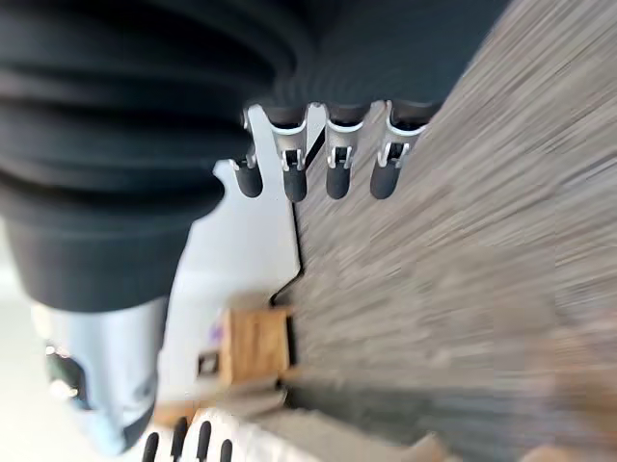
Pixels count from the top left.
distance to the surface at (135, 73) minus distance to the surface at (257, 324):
-152.2 cm
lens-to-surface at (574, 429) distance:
56.2 cm
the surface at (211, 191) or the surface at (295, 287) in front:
the surface at (211, 191)
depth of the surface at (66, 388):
8.4 cm
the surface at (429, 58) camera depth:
7.0 cm
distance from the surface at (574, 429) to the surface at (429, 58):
80.0 cm
